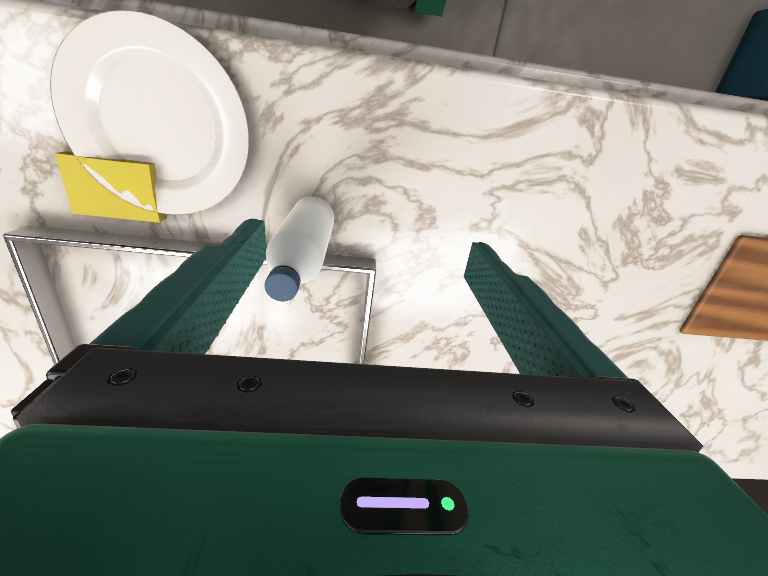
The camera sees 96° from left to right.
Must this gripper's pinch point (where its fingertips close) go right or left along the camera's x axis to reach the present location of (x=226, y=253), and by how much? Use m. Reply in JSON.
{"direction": "left", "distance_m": 0.059}

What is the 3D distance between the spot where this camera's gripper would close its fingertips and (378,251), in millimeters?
416

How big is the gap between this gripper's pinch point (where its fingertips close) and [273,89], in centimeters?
41.9

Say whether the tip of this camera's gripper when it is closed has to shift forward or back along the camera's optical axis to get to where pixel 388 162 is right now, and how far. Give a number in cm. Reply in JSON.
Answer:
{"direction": "forward", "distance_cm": 34.4}

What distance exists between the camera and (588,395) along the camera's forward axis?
80mm

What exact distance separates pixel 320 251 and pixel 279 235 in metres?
0.051

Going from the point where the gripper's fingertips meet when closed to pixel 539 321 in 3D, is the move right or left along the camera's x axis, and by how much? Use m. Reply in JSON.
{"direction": "right", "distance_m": 0.068}

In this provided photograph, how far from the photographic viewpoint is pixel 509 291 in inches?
6.08

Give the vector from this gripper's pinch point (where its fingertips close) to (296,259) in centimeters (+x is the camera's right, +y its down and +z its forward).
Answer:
(-8.9, -0.9, 17.8)

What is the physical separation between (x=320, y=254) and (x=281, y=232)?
0.171 ft

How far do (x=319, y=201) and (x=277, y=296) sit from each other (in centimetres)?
24.0

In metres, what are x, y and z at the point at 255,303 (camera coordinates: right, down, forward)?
(-0.245, 0.030, 0.658)

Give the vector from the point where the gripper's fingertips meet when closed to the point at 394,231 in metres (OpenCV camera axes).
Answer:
(0.027, -0.076, 0.398)

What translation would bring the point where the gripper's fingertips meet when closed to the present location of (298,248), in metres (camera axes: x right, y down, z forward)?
(-0.089, -0.022, 0.188)

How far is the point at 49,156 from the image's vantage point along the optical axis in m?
0.523

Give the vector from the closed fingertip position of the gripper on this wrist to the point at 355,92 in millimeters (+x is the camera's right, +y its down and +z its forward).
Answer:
(-33, -262, 297)

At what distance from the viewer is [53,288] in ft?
2.028

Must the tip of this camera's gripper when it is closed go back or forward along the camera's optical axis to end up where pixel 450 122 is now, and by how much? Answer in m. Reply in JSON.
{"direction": "forward", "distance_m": 0.322}

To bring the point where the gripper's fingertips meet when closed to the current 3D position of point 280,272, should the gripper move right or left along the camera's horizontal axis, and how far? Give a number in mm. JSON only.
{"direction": "left", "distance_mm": 96}

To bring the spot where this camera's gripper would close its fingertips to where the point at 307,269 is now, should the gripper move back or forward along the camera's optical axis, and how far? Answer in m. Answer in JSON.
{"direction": "forward", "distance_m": 0.191}
